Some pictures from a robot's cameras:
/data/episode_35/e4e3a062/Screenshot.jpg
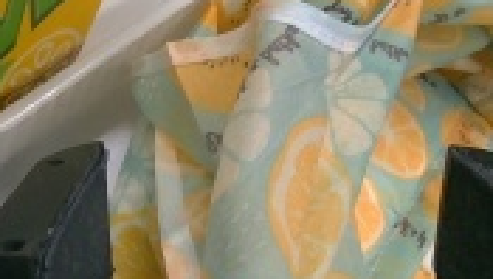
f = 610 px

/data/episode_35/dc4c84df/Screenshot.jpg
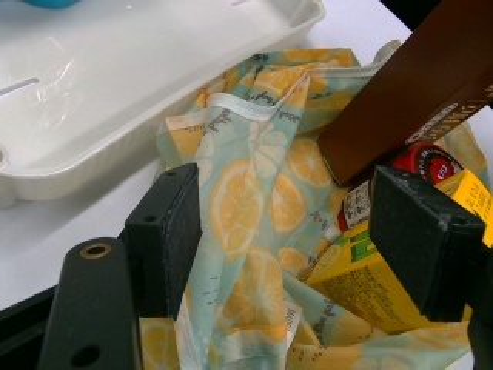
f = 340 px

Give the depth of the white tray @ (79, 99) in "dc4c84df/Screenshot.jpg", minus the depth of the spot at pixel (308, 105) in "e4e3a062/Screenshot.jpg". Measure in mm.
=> 53 mm.
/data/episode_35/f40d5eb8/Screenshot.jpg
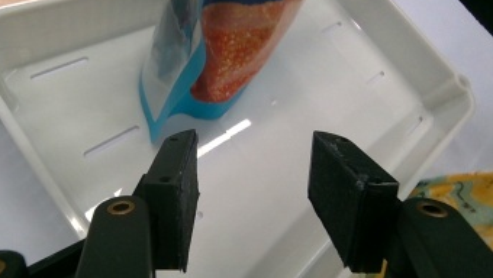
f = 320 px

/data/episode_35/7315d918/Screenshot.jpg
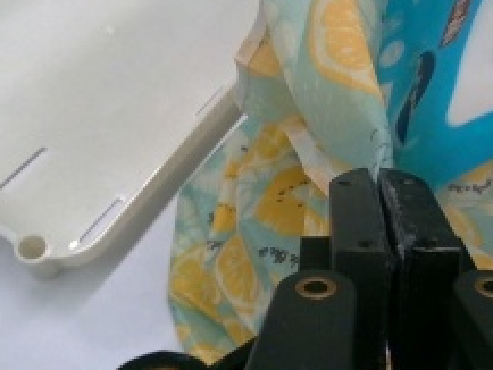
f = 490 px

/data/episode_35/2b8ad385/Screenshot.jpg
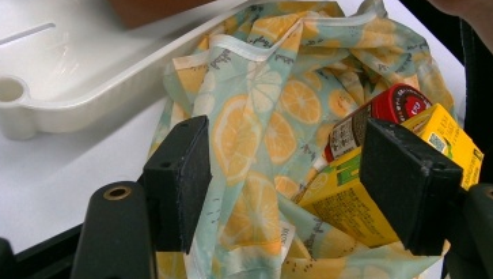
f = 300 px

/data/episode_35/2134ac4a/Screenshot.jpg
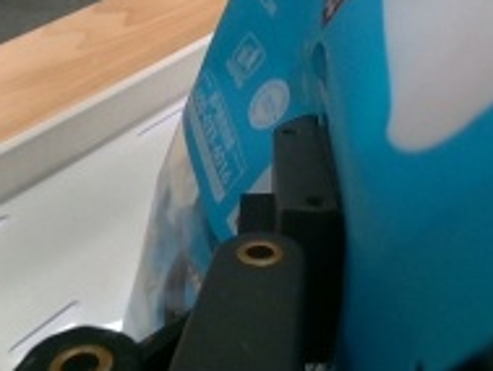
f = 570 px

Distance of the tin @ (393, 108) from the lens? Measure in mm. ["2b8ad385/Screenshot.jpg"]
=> 203 mm.
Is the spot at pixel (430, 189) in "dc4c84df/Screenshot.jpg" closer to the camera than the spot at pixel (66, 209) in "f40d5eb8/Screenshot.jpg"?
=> Yes.
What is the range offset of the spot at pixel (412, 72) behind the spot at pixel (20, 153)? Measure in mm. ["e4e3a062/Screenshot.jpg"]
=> 102 mm.
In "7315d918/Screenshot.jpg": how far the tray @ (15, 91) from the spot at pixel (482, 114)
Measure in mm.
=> 298 mm.
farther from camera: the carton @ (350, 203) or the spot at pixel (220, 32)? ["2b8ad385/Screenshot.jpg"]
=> The spot at pixel (220, 32).
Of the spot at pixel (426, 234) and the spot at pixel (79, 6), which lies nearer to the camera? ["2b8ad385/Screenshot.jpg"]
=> The spot at pixel (426, 234).
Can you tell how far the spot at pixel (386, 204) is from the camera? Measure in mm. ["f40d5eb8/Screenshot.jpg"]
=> 75 mm.
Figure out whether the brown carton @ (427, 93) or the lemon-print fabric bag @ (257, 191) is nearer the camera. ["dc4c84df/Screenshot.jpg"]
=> The lemon-print fabric bag.
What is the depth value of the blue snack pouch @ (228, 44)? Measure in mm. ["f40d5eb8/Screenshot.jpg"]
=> 151 mm.
